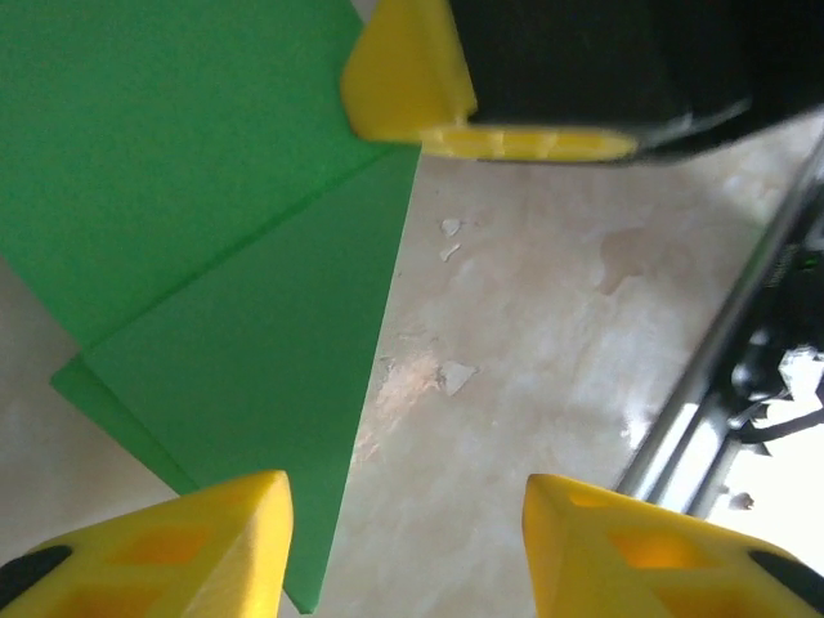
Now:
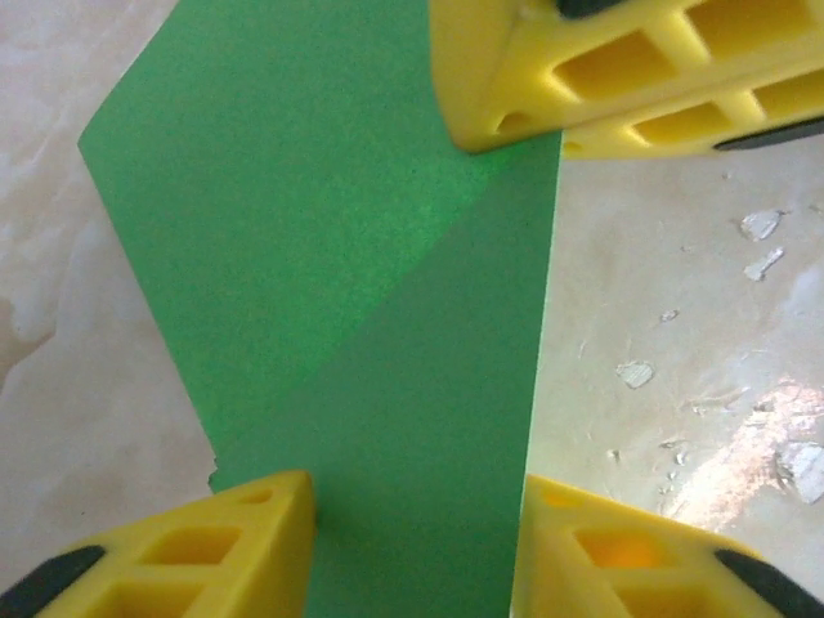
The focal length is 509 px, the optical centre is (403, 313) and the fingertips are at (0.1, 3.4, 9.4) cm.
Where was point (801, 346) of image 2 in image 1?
[459, 304]
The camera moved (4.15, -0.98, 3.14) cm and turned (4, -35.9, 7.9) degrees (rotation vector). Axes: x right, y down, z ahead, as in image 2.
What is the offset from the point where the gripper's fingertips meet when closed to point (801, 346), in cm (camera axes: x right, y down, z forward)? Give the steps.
In image 1: (459, 304)
Lens distortion: small
Without the rotation = (459, 304) rotated by (-4, 35.9, -7.9) degrees = (863, 306)
Shift in x = 863 − 801 = 62 px
Pixels from centre = 863 − 403 = 460 px
Depth = (focal length × move right − pixels from centre × move ahead) / shift = (509 × 4.15 − 460 × 3.14) / 62 = (2112.35 − 1444.4) / 62 = 667.95 / 62 = 10.8 cm
Right of the camera ≈ 8.6 cm
Down from the camera ≈ 0.7 cm
From the fingertips = (right, down, depth) − fingertips = (8.6, 0.7, 10.8) − (0.1, 3.4, 9.4) = (8.5, -2.7, 1.4) cm
Between the fingers? no
